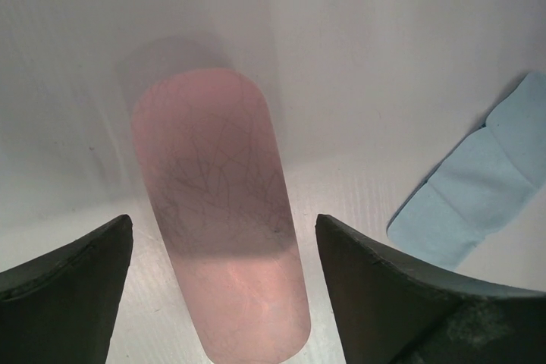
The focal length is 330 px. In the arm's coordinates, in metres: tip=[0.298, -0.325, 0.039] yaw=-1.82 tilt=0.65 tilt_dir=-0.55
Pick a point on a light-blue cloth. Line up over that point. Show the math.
Light-blue cloth: pixel (481, 186)
Going straight down, the gripper lands at: (223, 222)
Gap right in the image ≈ 0.176 m
Gap up in the image ≈ -0.001 m
Image right, in the arm's axes = (cos(yaw), sin(yaw)) = (cos(-1.82), sin(-1.82)) = (-0.247, -0.969)
Image up, in the arm's axes = (-sin(yaw), cos(yaw)) = (0.969, -0.247)
Move = gap right × image right + gap up × image up = 0.176 × (-0.247, -0.969) + (-0.001) × (0.969, -0.247) = (-0.044, -0.170) m
New position = tip + move = (0.298, -0.325) + (-0.044, -0.170) = (0.254, -0.495) m
Length of the move = √((-0.044)² + (-0.170)²) = 0.176 m
Lined up to begin with (within 0.02 m)? 0.176 ≥ 0.02, so no
